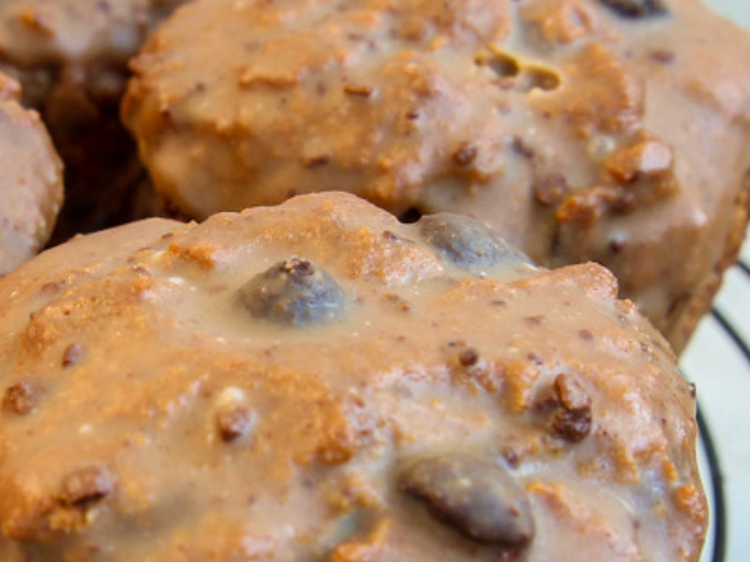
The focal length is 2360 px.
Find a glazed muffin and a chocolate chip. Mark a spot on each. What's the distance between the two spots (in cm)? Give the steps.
Glazed muffin: at (300, 555), depth ≈ 21.2 cm
Chocolate chip: at (471, 495), depth ≈ 21.2 cm
Offset in the image plane ≈ 1.6 cm
Depth offset = 21.2 - 21.2 = 0.0 cm
Total distance = √(offset in the image plane² + depth offset²) = √(1.6² + 0.0²) = 1.6 cm
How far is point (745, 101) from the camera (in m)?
0.28
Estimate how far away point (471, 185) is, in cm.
26.2
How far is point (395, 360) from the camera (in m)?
0.22
